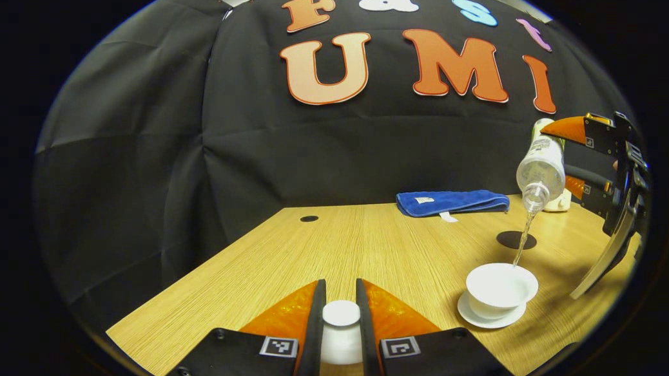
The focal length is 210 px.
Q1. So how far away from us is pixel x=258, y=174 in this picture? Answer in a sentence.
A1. The picture puts pixel x=258, y=174 at a depth of 70.0 centimetres.

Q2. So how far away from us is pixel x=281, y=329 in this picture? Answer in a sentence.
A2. The picture puts pixel x=281, y=329 at a depth of 7.4 centimetres.

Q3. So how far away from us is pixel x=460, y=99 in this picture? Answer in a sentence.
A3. The picture puts pixel x=460, y=99 at a depth of 52.3 centimetres.

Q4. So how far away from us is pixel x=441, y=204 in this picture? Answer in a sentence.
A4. The picture puts pixel x=441, y=204 at a depth of 55.4 centimetres.

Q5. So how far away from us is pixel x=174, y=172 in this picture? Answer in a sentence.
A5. The picture puts pixel x=174, y=172 at a depth of 49.6 centimetres.

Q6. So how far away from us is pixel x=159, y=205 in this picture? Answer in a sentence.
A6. The picture puts pixel x=159, y=205 at a depth of 43.7 centimetres.

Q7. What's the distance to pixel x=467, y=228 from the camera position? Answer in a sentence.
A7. Measured from the camera, pixel x=467, y=228 is 41.0 centimetres away.

